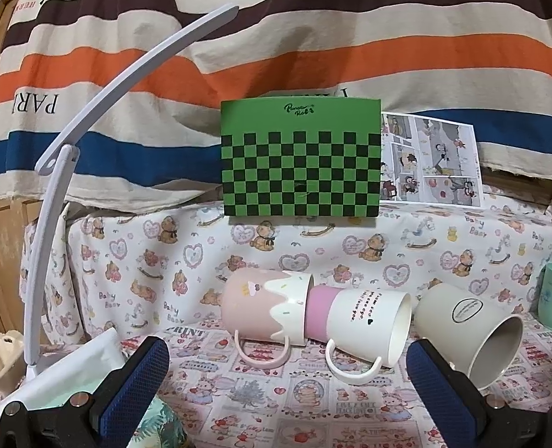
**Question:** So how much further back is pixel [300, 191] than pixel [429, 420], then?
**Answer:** 13.5 cm

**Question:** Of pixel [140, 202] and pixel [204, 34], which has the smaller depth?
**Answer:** Pixel [204, 34]

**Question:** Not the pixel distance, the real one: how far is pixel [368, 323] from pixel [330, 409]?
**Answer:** 8.6 cm

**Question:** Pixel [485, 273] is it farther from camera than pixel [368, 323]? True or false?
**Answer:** True

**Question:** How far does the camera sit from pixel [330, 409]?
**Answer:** 19.6 cm

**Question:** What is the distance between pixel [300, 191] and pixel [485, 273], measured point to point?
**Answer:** 28.0 cm

